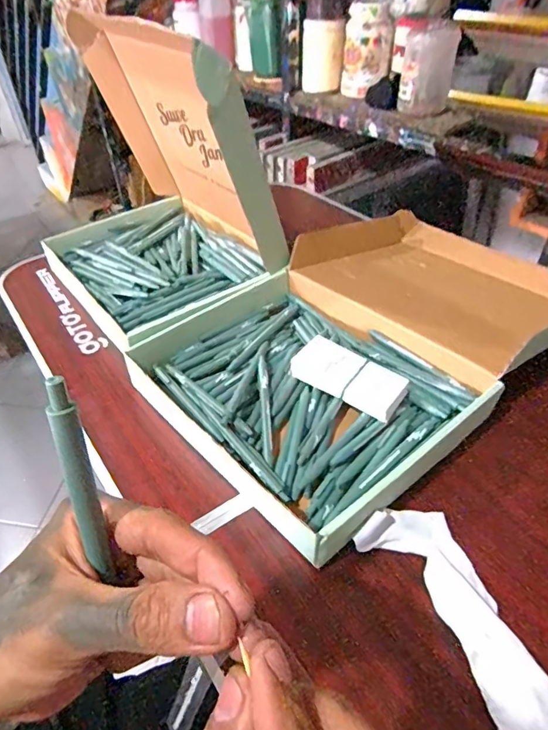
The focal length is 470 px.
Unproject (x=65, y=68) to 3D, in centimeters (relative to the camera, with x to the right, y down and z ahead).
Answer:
(-73.2, -103.4, 165.5)

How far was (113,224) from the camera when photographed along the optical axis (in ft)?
2.46

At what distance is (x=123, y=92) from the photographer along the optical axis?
72.3 centimetres

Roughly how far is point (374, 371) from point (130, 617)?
0.39 metres

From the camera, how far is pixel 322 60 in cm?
109.6

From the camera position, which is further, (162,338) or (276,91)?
(276,91)

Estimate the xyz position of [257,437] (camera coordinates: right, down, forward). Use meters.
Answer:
(-0.018, 0.075, 0.477)

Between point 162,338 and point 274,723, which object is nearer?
point 274,723

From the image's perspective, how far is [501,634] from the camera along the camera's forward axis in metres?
0.34

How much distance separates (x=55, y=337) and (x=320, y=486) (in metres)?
0.42

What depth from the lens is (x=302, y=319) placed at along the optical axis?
23.58 inches

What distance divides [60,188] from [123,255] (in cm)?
205.5

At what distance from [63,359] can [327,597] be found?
0.43 meters

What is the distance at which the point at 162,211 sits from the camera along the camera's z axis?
784mm

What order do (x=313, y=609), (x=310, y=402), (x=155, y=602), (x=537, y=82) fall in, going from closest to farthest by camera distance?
(x=155, y=602) → (x=313, y=609) → (x=310, y=402) → (x=537, y=82)

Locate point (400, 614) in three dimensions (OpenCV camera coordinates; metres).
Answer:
(0.098, 0.196, 0.363)

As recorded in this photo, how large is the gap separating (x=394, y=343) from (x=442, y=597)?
10.92 inches

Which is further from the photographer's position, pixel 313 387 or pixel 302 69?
pixel 302 69

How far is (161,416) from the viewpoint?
0.50 metres

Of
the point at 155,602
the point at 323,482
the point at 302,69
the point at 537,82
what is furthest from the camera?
the point at 302,69

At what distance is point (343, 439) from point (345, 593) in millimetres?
143

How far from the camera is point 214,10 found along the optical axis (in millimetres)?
1269

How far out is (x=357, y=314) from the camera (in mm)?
580
